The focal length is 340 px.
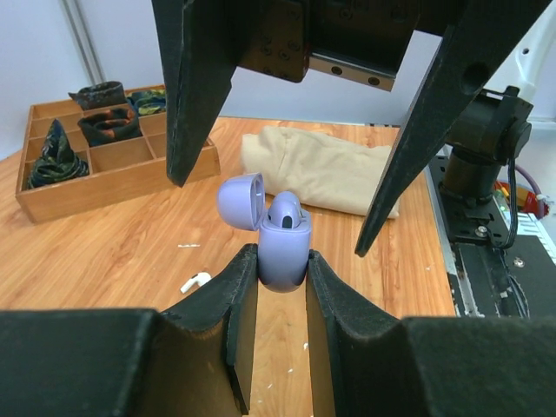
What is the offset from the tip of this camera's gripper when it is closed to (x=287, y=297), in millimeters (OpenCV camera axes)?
(5, 68, 195)

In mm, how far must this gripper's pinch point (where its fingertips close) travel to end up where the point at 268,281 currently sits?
22

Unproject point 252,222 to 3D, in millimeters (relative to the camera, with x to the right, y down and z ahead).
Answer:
(-11, 4, 126)

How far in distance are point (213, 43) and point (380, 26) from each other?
74mm

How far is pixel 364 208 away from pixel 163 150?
33.9 cm

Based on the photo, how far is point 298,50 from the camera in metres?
0.162

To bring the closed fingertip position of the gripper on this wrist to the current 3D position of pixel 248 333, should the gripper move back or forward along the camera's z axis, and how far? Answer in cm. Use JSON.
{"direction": "back", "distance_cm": 4.7}

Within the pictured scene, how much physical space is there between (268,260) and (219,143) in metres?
0.524

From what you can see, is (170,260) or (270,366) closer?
(270,366)

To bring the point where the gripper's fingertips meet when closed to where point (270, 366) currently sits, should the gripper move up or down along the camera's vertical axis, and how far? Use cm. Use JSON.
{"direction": "down", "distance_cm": 11.3}

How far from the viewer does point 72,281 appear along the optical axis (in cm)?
36.6

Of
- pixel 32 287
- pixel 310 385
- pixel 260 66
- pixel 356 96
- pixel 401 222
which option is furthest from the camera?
pixel 356 96

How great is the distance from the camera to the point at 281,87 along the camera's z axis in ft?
2.429

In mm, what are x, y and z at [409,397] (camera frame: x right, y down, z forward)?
(13, 19, 34)

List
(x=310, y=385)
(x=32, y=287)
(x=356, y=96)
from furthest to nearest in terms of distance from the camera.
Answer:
1. (x=356, y=96)
2. (x=32, y=287)
3. (x=310, y=385)

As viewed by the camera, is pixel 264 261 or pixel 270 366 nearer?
pixel 264 261

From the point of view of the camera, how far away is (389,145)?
541mm

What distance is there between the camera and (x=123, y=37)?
2.427 feet

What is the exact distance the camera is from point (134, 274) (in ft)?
1.220

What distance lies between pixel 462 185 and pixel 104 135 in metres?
0.516

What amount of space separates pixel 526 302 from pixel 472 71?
0.309 metres

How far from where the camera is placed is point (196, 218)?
1.468 feet

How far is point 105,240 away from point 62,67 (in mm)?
529

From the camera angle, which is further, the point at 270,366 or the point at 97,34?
the point at 97,34

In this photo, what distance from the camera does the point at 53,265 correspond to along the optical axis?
1.259 feet

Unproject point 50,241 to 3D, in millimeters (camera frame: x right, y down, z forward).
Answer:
(-288, 36, 416)

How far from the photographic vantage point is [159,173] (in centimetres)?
48.3
